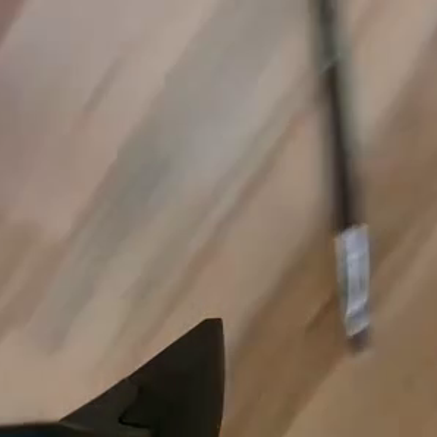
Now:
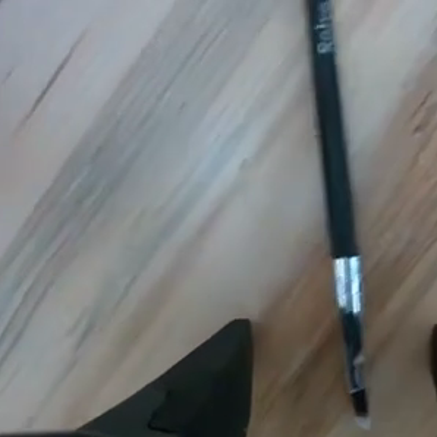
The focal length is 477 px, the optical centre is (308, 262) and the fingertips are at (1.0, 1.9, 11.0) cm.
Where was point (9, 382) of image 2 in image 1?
[81, 334]
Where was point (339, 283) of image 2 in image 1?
[338, 256]
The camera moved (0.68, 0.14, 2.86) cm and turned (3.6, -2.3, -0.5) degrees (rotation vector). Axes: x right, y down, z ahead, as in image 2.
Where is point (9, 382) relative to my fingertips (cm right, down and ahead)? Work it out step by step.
Same point in image 1: (81, 334)
Lens distortion: small
With the camera's turn undone = (81, 334) rotated by (-3.6, 2.3, 0.5) degrees = (101, 361)
Parallax in x = 101 - 9 = 92 px
Pixels from centre = 101 - 308 = -207 px
Depth = (focal length · move right - pixels from centre · move ahead) / parallax = (477 · 0.68 - (-207) · 2.86) / 92 = (324.36 - (-592.02)) / 92 = 916.38 / 92 = 10.0 cm
Right of the camera = (x - centre x) · depth / focal length = (9 - 308) · 10.0 / 477 = -6.3 cm
Down from the camera = (y - centre y) · depth / focal length = (382 - 262) · 10.0 / 477 = 2.5 cm
From the fingertips = (right, down, depth) - fingertips = (-6.3, 2.5, 10.0) - (1.0, 1.9, 11.0) = (-7.3, 0.6, -1.0) cm
Would the fingertips close on that exact spot? no
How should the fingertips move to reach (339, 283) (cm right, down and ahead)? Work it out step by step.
Same point in image 1: (338, 256)
Lens distortion: small
With the camera's turn undone = (338, 256) rotated by (-3.6, 2.3, 0.5) degrees = (357, 286)
Parallax in x = 357 - 339 = 18 px
Pixels from centre = 357 - 308 = 49 px
Depth = (focal length · move right - pixels from centre · move ahead) / parallax = (477 · 0.68 - 49 · 2.86) / 18 = (324.36 - 140.14) / 18 = 184.22 / 18 = 10.2 cm
Right of the camera = (x - centre x) · depth / focal length = (339 - 308) · 10.2 / 477 = 0.7 cm
Down from the camera = (y - centre y) · depth / focal length = (283 - 262) · 10.2 / 477 = 0.4 cm
From the fingertips = (right, down, depth) - fingertips = (0.7, 0.4, 10.2) - (1.0, 1.9, 11.0) = (-0.3, -1.5, -0.8) cm
Would the fingertips close on that exact spot? maybe
